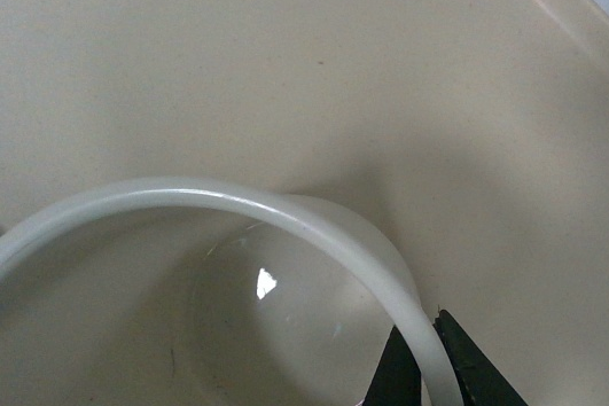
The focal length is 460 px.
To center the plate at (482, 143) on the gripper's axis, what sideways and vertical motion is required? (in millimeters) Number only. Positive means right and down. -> (36, -6)
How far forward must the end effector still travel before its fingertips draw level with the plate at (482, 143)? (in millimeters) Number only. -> 91
